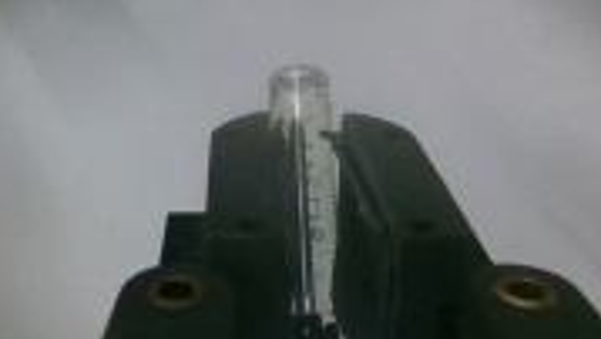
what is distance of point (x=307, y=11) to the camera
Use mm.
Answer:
The camera is 273 mm from point (x=307, y=11).
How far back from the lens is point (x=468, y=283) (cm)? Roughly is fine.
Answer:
It's about 7 cm away.
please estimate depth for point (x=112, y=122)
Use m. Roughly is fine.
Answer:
About 0.26 m.
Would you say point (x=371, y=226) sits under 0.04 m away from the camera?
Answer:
No.
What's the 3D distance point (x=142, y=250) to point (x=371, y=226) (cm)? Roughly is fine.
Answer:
Roughly 16 cm.
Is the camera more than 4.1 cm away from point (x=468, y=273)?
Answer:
Yes.
